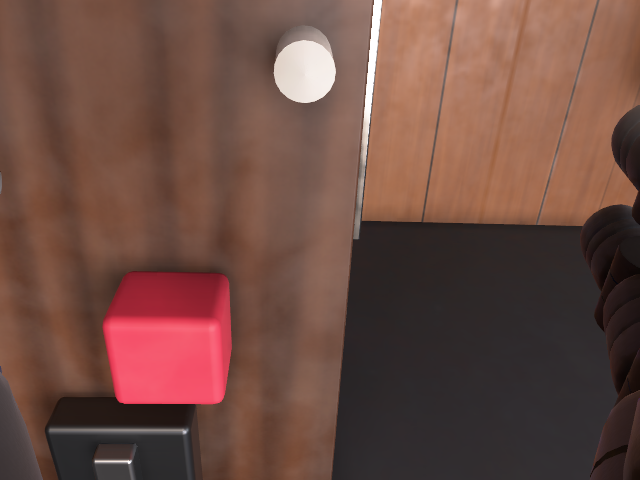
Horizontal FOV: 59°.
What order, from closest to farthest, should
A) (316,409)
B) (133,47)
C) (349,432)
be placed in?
(133,47) → (316,409) → (349,432)

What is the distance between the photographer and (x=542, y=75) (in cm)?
118.0

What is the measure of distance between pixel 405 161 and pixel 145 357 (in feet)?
3.420

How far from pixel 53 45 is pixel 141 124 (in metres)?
0.051

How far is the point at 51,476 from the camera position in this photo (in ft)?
1.347

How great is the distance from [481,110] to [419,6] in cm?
25.9

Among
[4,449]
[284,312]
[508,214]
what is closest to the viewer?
[4,449]

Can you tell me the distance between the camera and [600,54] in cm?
116.2

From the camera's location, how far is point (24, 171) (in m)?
0.291

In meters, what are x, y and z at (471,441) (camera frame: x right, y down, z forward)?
(0.212, 0.282, 0.789)

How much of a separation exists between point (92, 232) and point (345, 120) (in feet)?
0.496

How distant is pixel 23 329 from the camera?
0.342m

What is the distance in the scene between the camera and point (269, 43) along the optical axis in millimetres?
263

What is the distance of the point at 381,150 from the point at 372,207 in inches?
5.60

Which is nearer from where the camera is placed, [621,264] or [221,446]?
[621,264]

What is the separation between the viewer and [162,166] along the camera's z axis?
292 mm

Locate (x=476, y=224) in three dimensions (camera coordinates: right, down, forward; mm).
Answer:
(374, -37, 1348)

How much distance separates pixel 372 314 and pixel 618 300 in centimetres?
90.7

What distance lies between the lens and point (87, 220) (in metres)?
0.306

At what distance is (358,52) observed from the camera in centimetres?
26.6

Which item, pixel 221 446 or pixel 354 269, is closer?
pixel 221 446

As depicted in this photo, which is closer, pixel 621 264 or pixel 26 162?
pixel 621 264

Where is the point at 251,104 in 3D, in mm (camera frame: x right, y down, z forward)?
(-34, -67, 277)
